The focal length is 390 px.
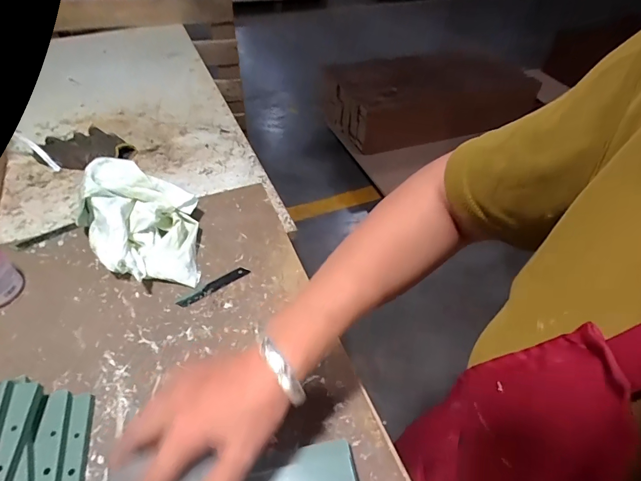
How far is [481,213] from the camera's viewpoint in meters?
0.289

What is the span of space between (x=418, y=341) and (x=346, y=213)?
795 mm

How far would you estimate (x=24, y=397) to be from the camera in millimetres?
361

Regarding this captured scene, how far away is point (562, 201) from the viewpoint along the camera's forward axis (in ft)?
0.766

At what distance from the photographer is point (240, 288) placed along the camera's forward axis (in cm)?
51.2

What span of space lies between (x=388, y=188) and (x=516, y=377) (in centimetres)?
199.8

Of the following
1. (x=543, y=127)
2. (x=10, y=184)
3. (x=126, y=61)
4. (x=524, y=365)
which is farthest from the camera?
(x=126, y=61)

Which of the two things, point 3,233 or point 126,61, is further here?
point 126,61

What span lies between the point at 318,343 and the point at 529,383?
14.3 cm

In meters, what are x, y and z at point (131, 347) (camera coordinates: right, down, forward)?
(-0.221, 0.125, 0.453)

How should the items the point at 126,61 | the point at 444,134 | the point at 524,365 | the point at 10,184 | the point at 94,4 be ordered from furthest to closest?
1. the point at 444,134
2. the point at 94,4
3. the point at 126,61
4. the point at 10,184
5. the point at 524,365

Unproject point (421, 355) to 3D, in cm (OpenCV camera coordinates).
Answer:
(34.6, 39.2, 132.6)

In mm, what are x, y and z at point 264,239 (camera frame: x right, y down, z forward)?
(-83, -1, 575)

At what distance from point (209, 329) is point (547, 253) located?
37.8 centimetres

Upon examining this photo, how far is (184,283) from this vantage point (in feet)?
1.684

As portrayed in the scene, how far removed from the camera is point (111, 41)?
1167 millimetres

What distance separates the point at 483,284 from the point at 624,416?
3.765 ft

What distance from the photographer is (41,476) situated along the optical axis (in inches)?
13.33

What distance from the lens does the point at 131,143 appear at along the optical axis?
0.783 metres

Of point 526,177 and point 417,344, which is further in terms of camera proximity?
point 417,344

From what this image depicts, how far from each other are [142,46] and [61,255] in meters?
0.877

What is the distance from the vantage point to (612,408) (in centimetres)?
16.3

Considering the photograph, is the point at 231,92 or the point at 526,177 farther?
the point at 231,92
